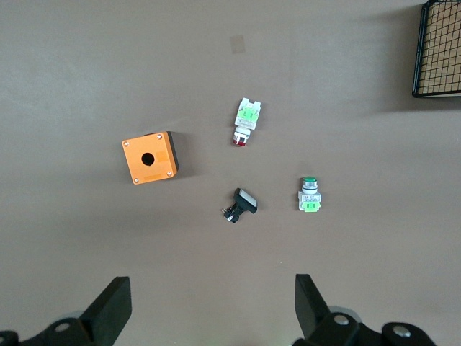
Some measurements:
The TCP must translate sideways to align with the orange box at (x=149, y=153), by 13.0 centimetres to the left.
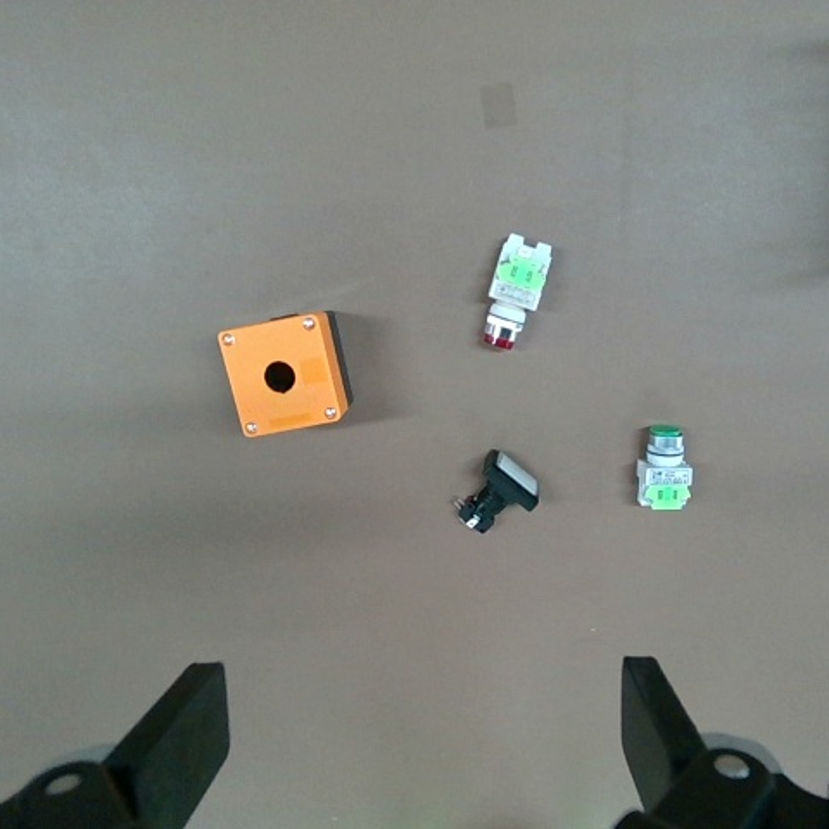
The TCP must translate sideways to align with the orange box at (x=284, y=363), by 12.2 centimetres to the left.
